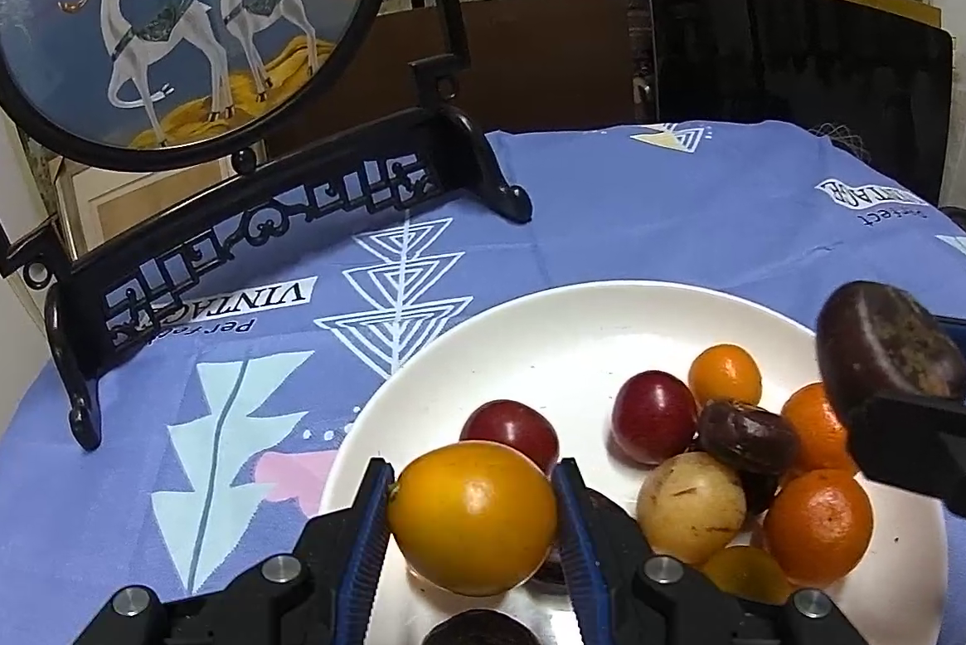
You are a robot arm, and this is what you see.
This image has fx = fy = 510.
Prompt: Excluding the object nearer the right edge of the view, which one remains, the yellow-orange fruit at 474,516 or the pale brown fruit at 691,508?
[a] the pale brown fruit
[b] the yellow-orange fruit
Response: b

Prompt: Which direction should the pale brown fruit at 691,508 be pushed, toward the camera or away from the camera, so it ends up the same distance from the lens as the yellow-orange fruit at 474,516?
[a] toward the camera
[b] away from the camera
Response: a

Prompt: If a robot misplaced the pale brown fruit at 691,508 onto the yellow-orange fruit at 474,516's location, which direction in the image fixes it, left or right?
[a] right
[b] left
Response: a

